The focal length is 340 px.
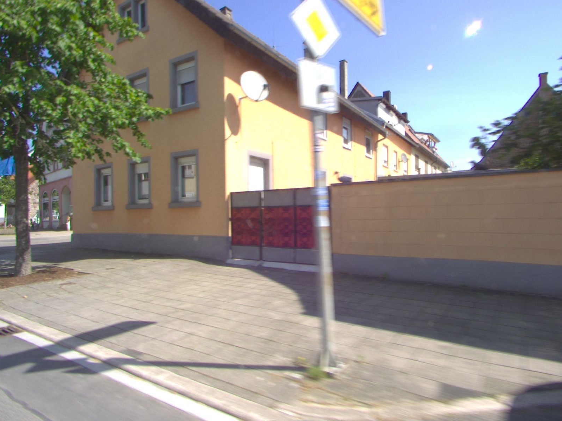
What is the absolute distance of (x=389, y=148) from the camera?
73.5 feet

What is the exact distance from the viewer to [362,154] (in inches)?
719

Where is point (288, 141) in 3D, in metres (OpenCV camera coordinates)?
(0.26, -2.39, 12.47)

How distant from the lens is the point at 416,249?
6666mm

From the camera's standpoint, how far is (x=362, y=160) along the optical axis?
18.3 metres

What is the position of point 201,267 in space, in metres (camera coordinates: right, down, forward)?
(-2.01, 1.39, 8.82)

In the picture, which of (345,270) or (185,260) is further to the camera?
(185,260)

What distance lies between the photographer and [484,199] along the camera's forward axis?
19.6ft

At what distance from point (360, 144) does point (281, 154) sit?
24.5 ft

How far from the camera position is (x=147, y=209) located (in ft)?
38.7

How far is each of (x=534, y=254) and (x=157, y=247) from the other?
1015 cm

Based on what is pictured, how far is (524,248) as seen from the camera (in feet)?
18.4

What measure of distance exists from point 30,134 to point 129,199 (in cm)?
506

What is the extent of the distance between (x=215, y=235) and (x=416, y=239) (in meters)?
5.66

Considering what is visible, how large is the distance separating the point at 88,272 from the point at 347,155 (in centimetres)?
1203

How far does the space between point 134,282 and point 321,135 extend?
5.79 metres

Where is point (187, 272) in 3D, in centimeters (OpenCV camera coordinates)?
(-222, 141, 828)

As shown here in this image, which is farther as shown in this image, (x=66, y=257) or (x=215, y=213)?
(x=66, y=257)

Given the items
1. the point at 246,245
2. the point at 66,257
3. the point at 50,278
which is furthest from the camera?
the point at 66,257

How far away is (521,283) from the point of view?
18.3ft

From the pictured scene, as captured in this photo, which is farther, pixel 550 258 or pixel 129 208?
pixel 129 208

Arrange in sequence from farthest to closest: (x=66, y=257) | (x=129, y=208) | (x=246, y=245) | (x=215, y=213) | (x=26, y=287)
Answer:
(x=129, y=208), (x=66, y=257), (x=215, y=213), (x=246, y=245), (x=26, y=287)

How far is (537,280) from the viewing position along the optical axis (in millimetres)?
5464
